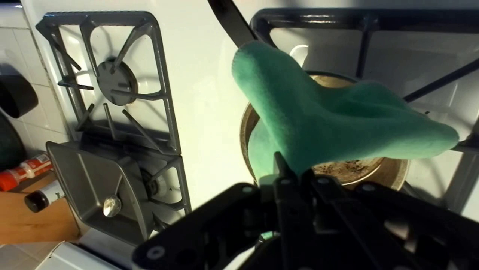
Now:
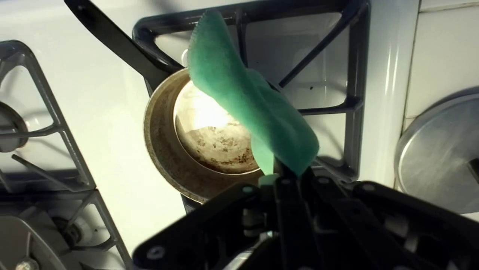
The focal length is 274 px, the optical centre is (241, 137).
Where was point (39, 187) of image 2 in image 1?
[136, 141]
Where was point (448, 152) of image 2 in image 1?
out of view
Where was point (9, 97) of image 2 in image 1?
[130, 59]
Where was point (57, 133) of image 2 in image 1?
[161, 100]
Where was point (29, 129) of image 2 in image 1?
[139, 90]
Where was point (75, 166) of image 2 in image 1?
[168, 131]
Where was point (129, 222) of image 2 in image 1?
[200, 192]
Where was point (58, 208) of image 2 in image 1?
[146, 162]
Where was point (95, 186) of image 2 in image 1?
[180, 153]
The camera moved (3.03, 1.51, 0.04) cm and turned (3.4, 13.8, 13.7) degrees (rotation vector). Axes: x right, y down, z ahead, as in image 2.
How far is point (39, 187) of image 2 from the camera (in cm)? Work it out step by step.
Same point in image 1: (136, 141)
Lens distortion: small
Corrected for the turn = (136, 141) rotated by (-3.4, -13.8, -13.7) degrees = (57, 196)
Shift in x = 57 − 39 = 18 px
Pixels from centre = 57 − 241 = -184 px
Depth = (focal length × move right − pixels from centre × move ahead) / shift = (274 × 3.03 − (-184) × 0.04) / 18 = (830.22 − (-7.36)) / 18 = 837.58 / 18 = 46.5 cm
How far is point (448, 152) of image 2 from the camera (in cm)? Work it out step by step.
Same point in image 1: out of view, so can't triangulate
Depth by eye ≈ 31.0 cm
